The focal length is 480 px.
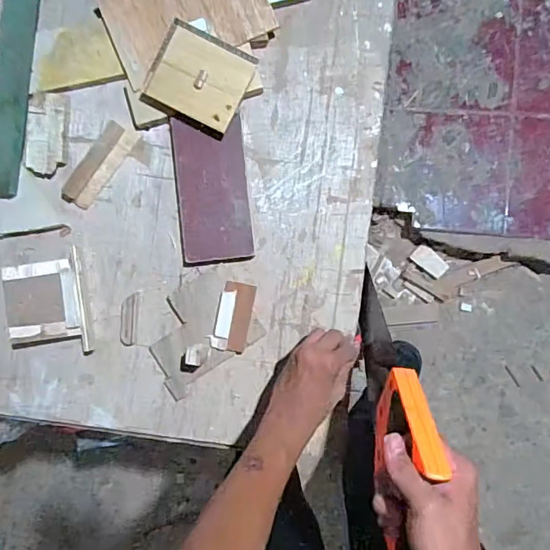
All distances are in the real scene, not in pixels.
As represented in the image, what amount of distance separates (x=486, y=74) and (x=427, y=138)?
22.0 cm

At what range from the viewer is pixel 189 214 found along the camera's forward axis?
2.061ft

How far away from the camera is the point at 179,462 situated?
139.5 cm

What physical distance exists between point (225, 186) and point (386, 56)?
0.897 feet

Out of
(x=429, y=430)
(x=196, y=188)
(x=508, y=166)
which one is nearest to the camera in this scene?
(x=429, y=430)

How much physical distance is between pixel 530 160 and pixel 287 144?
2.793ft

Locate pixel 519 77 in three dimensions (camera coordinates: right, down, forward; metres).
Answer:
(0.618, -0.499, 1.218)

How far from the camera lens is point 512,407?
128.9cm

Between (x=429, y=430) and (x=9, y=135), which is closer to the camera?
(x=429, y=430)

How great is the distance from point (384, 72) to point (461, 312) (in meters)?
0.842

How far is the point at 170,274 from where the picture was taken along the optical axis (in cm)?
64.9

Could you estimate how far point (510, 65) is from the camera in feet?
4.003

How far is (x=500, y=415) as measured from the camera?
1.292 meters

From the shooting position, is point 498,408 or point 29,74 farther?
point 498,408

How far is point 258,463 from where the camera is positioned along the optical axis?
467 mm

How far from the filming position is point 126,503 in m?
1.407

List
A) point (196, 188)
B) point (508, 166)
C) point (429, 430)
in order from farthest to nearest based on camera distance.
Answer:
point (508, 166)
point (196, 188)
point (429, 430)

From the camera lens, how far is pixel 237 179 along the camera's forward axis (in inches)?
24.52

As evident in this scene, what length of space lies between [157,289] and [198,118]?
0.229 m

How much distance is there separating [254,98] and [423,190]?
2.309 feet

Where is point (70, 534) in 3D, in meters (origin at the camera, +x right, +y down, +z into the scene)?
(-0.606, 0.768, 1.430)

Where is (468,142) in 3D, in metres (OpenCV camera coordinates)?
(0.484, -0.330, 1.205)

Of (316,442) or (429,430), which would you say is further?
(316,442)
